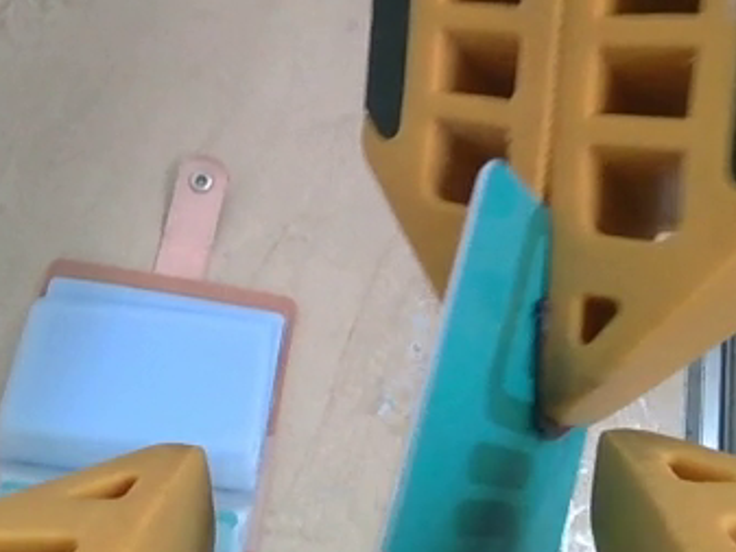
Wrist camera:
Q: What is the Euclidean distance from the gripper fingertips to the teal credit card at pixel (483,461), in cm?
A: 1.2 cm
